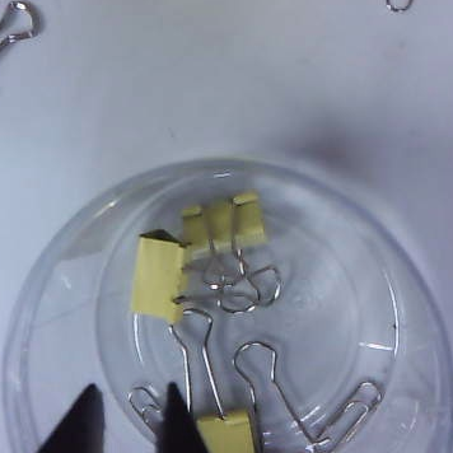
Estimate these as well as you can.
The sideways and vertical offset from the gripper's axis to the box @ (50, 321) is 4 centimeters left and 7 centimeters down.
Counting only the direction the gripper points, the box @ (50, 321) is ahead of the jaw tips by 8 centimeters.
